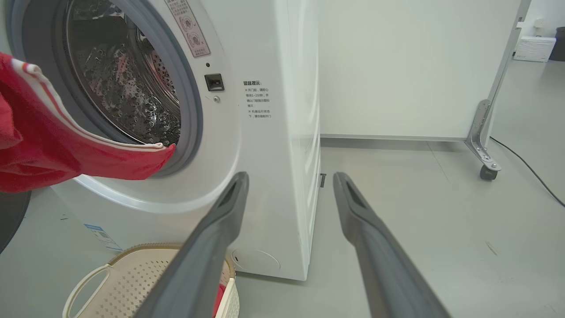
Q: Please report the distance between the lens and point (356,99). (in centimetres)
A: 80.9 centimetres
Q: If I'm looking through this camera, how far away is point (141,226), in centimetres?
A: 46.5 centimetres
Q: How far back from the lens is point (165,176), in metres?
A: 0.384 metres
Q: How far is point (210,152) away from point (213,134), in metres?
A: 0.033 metres
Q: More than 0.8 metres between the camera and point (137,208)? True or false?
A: False
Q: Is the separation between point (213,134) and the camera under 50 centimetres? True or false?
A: True
